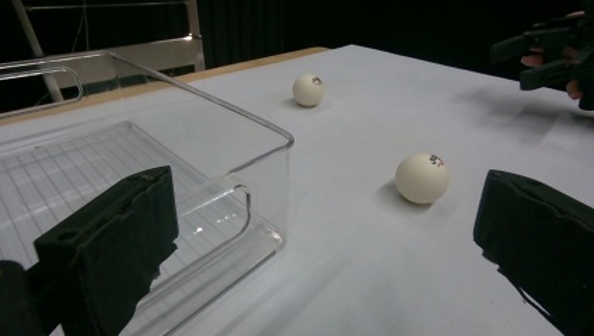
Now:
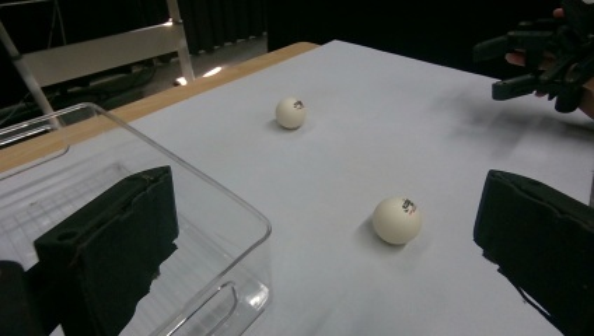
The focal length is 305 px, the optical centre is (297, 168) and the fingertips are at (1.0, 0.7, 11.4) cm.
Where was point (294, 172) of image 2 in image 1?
[311, 141]
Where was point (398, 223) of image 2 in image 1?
[425, 177]
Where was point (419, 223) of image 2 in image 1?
[447, 179]
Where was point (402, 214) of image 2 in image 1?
[430, 167]
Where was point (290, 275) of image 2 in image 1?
[305, 226]
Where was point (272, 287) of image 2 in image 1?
[285, 235]
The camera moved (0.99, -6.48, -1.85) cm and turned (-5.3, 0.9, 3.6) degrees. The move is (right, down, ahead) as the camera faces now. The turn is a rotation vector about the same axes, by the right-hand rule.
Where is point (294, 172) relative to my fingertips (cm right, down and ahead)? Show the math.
Match in image 1: (311, 141)
Lens distortion: small
Corrected for the turn = (311, 141) rotated by (5.3, -0.9, -3.6) degrees = (304, 112)
Parallax in y = 112 − 172 = -60 px
Pixels from centre = 112 − 168 = -56 px
Depth = (focal length × move down − pixels from centre × move ahead) ÷ parallax = (305 × (-6.48) − (-56) × (-1.85)) ÷ (-60) = (-1976.4 − 103.6) ÷ (-60) = -2080 ÷ (-60) = 34.7 cm
Right of the camera = (x − centre x) × depth ÷ focal length = (294 − 297) × 34.7 ÷ 305 = -0.3 cm
Down from the camera = (y − centre y) × depth ÷ focal length = (172 − 168) × 34.7 ÷ 305 = 0.5 cm
Offset = (right, down, depth) − fingertips = (-0.3, 0.5, 34.7) − (1.0, 0.7, 11.4) = (-1.3, -0.2, 23.3) cm
If I closed now, would that point be between the fingertips? no
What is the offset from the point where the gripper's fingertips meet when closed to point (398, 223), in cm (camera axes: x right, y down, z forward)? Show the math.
Match in image 1: (425, 177)
Lens distortion: small
Corrected for the turn = (425, 177) rotated by (5.3, -0.9, -3.6) degrees = (419, 141)
Parallax in y = 141 − 223 = -82 px
Pixels from centre = 141 − 168 = -27 px
Depth = (focal length × move down − pixels from centre × move ahead) ÷ parallax = (305 × (-6.48) − (-27) × (-1.85)) ÷ (-82) = (-1976.4 − 49.95) ÷ (-82) = -2026.35 ÷ (-82) = 24.7 cm
Right of the camera = (x − centre x) × depth ÷ focal length = (398 − 297) × 24.7 ÷ 305 = 8.2 cm
Down from the camera = (y − centre y) × depth ÷ focal length = (223 − 168) × 24.7 ÷ 305 = 4.5 cm
Offset = (right, down, depth) − fingertips = (8.2, 4.5, 24.7) − (1.0, 0.7, 11.4) = (7.2, 3.8, 13.3) cm
If I closed now, would that point be between the fingertips? no
